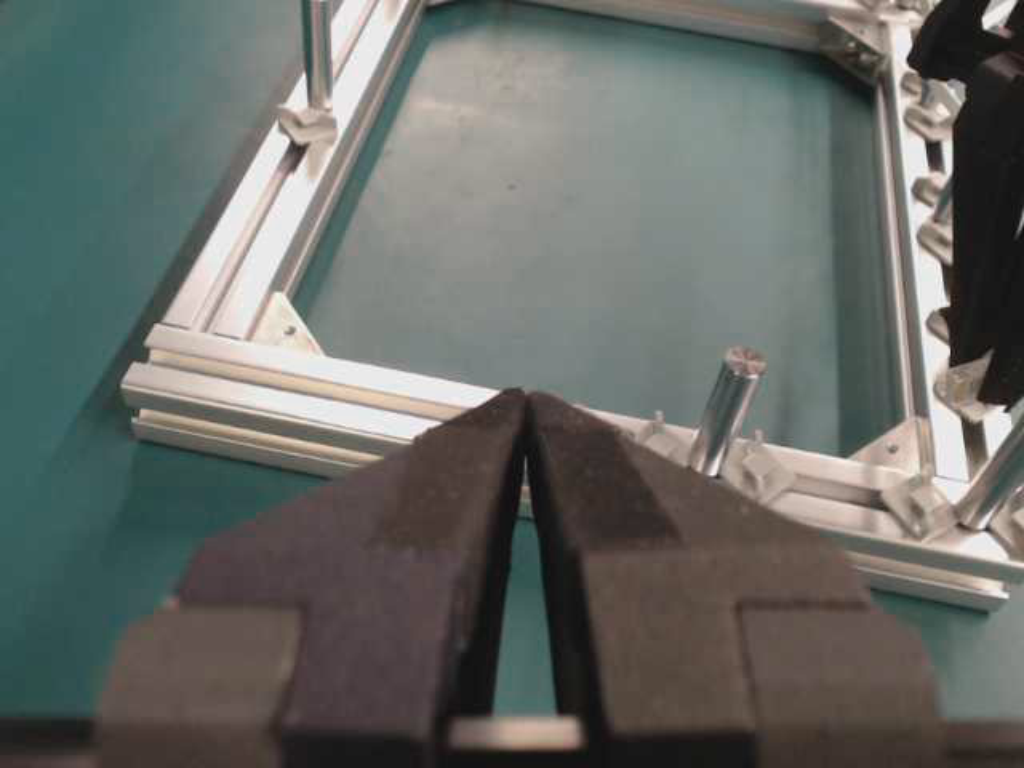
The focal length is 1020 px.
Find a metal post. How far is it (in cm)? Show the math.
Location: (741, 372)
Endpoints: (707, 403), (744, 418)
Apparent size = sqrt((744 - 707)^2 + (418 - 403)^2) = 40 px
Actual size: about 1.2 cm
Distance = focal length * actual size / apparent size = 1020 * 1.2 / 40 = 30.6 cm
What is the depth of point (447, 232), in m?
0.440
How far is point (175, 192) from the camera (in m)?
0.443
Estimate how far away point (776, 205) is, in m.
0.470
